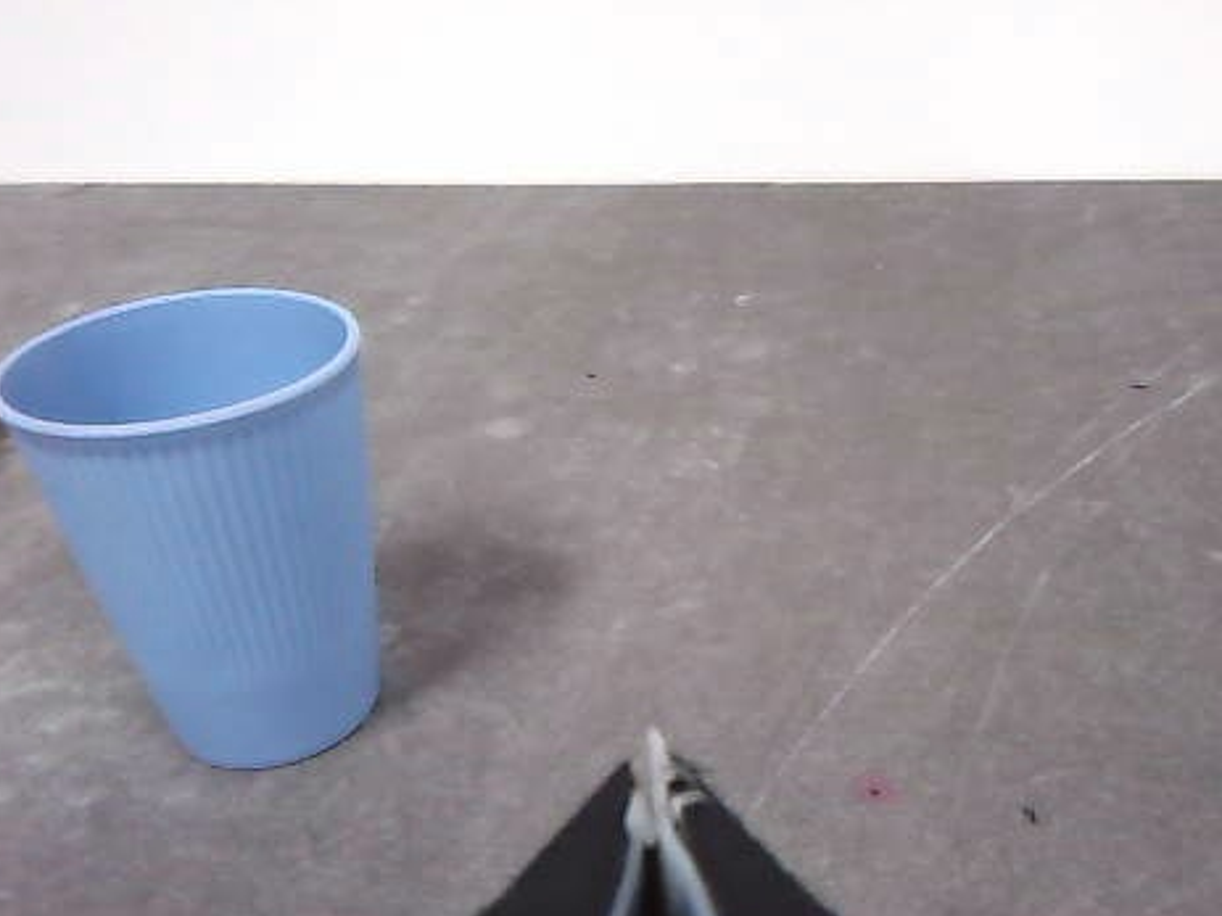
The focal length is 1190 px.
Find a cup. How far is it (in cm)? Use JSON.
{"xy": [207, 521], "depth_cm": 26.2}
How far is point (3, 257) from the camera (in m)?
0.676
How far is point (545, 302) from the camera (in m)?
0.582
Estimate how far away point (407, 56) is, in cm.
70.7
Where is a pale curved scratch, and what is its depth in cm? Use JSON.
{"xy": [938, 584], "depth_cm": 36.7}
